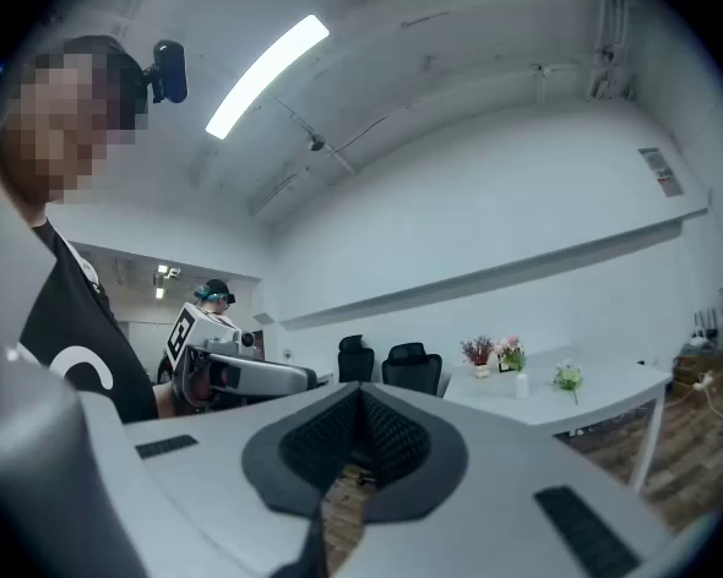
**Question:** what is distance of the vase at (518,383) to the camera
I need it in metres. Round it.
**Answer:** 0.6

**Question:** How far is point (243,195) from the vase at (518,383), in metres? Round it.
**Answer:** 3.4

**Question:** Compute the depth of point (348,189) in camera coordinates. I need it in metres. Round it.
**Answer:** 2.1

